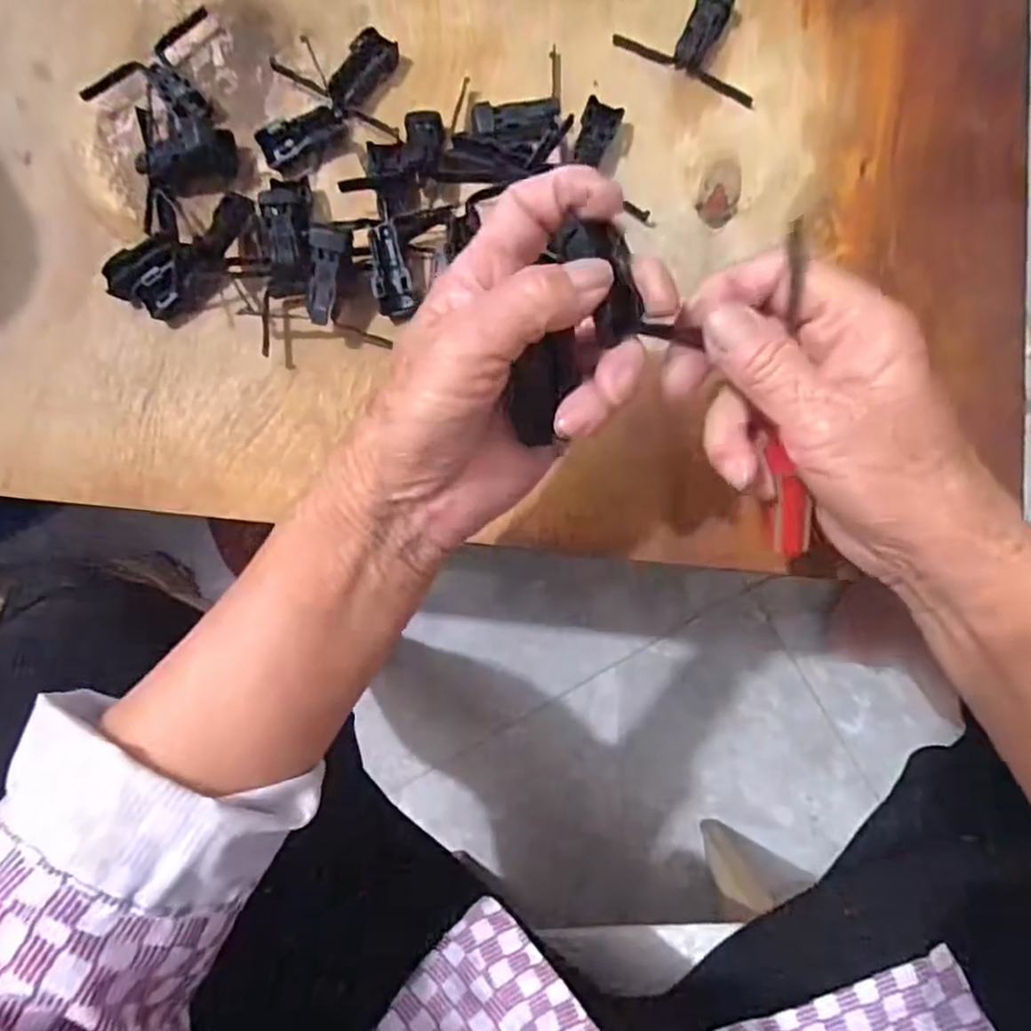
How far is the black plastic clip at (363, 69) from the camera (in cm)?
36.7
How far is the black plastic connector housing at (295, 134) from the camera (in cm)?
36.1
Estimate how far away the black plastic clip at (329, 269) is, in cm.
33.7
